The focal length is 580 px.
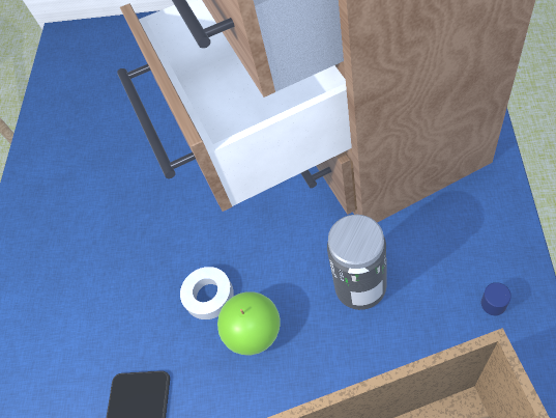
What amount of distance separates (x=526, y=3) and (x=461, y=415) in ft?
1.456

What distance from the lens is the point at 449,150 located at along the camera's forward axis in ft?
2.351

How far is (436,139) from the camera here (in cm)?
68.0

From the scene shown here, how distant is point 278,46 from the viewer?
1.620ft

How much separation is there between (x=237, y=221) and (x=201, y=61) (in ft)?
0.716

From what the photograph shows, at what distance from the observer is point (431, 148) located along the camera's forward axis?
692 millimetres

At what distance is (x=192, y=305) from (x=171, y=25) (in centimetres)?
33.7

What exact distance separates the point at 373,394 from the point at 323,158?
0.259 metres

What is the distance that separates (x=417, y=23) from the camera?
0.508m

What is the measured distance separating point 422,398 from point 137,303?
38.1 centimetres

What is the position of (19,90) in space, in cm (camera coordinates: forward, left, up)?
(206.8, 86.9, 40.1)

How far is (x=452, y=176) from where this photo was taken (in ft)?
2.549

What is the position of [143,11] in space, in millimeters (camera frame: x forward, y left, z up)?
(1068, 239, 353)

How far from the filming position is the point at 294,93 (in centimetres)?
71.1

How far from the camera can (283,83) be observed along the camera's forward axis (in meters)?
0.532

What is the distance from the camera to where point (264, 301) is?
0.690 m

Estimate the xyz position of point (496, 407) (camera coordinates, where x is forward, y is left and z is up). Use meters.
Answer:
(0.590, -0.226, -0.205)
